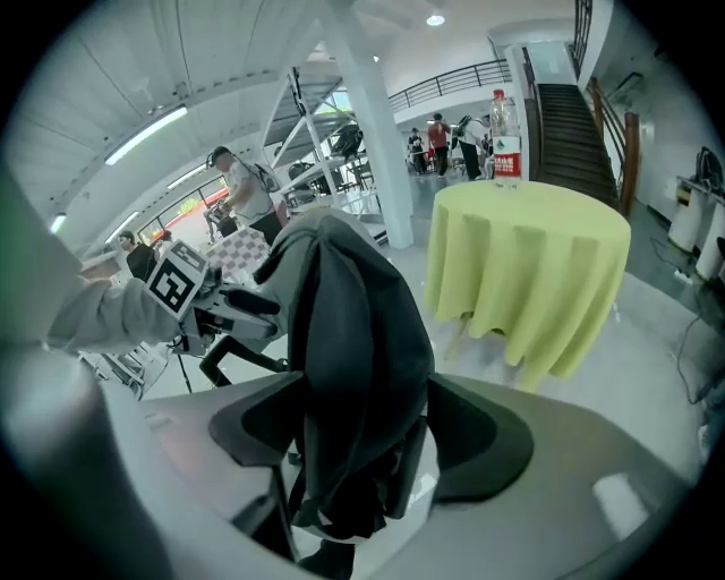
Please tell me the depth of the surface at (257, 241) as seen from the camera. Answer in metres. Leave out the unit.
1.45
Is it the surface at (489, 163) or the surface at (484, 298) that's farther from the camera?
surface at (489, 163)
How far away does the surface at (235, 185) sit from the point where this was shot? Answer in metres. Leave out the unit.
1.20
